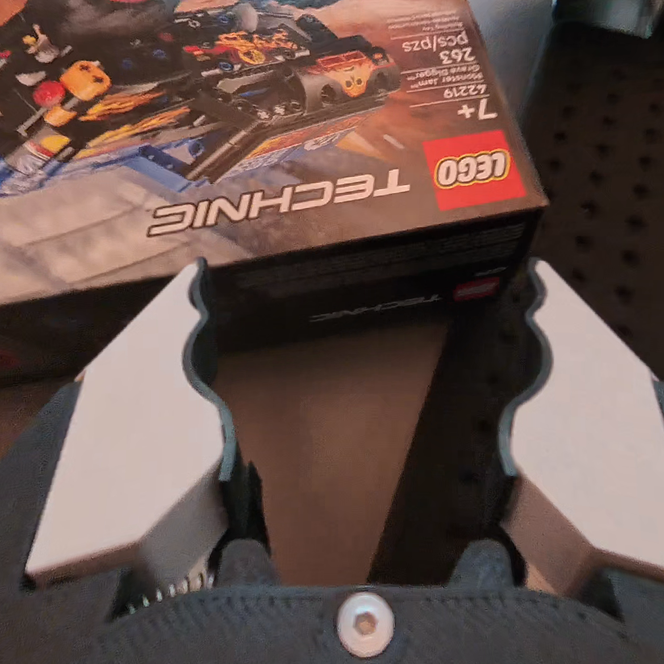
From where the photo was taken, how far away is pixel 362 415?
0.704ft

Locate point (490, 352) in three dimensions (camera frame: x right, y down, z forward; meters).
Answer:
(0.073, 0.008, 0.201)

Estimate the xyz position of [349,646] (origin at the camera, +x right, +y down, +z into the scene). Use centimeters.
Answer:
(0.2, 3.3, 5.1)

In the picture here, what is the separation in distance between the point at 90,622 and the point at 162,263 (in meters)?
0.115

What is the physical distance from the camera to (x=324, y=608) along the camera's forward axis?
0.173 feet

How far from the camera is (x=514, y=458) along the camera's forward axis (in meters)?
0.071

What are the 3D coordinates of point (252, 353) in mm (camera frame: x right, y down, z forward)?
(-37, 9, 228)

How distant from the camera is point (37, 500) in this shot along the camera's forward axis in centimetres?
7.1

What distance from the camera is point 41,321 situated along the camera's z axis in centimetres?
17.1

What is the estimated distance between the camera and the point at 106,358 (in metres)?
0.097

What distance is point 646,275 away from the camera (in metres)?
0.210

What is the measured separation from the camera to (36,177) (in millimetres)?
173

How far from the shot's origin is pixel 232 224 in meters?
0.155
